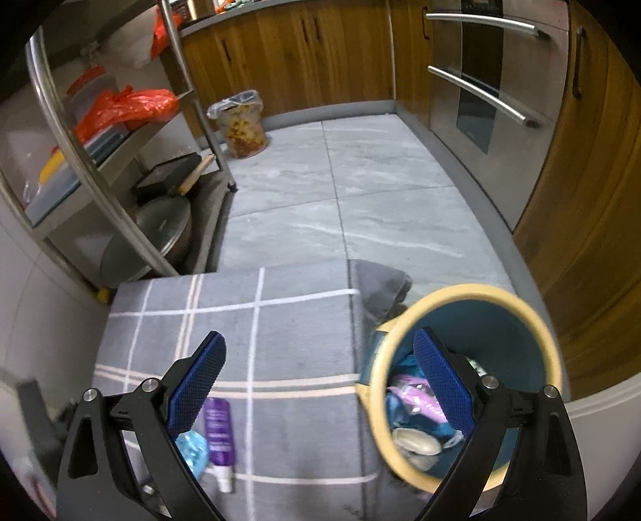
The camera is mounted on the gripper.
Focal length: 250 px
Say which is nearer to the lens: pixel (277, 81) or pixel (315, 225). -> pixel (315, 225)
In this picture, how far from the camera is pixel (306, 225) (centimeters)? -> 76.6cm
Between pixel (277, 81) and pixel (191, 119), what's the distance (centimeters)? -> 56.3cm
Which one's nearer, pixel (191, 119) or pixel (432, 91)? -> pixel (432, 91)
Would pixel (488, 143) be farther from the viewpoint than pixel (305, 88)? -> no
